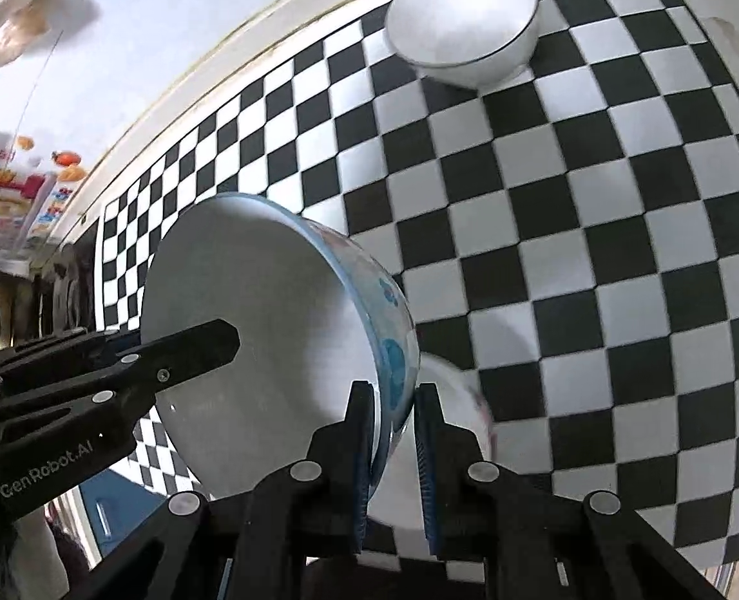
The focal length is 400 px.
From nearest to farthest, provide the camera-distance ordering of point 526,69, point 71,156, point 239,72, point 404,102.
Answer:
point 526,69 < point 404,102 < point 239,72 < point 71,156

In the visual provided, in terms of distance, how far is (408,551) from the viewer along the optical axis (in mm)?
261

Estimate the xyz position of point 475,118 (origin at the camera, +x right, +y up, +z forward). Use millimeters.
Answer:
(70, 122, 239)

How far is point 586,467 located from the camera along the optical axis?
7.83 inches

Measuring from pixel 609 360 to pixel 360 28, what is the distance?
0.33 meters

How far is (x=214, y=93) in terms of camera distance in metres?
0.41

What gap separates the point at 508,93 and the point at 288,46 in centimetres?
24.4

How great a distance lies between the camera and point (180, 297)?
0.512 feet

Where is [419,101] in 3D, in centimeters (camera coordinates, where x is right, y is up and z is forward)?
(3.5, 14.4, 26.1)

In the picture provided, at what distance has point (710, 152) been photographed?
15.7cm

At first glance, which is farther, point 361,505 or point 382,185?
point 382,185

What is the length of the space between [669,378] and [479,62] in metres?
0.21

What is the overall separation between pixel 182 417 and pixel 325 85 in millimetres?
285

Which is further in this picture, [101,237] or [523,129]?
[101,237]

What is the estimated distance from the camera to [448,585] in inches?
9.51

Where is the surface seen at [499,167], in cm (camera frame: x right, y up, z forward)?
(8.1, 8.3, 23.0)

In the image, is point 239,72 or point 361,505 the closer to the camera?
point 361,505

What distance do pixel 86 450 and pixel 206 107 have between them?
17.44 inches

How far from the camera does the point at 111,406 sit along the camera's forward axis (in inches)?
3.88

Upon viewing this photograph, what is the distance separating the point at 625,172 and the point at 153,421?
56.8 cm

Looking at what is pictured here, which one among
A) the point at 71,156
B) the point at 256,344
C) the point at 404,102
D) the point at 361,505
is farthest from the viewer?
the point at 71,156

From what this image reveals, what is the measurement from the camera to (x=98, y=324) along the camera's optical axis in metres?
0.56

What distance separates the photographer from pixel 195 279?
0.509 ft
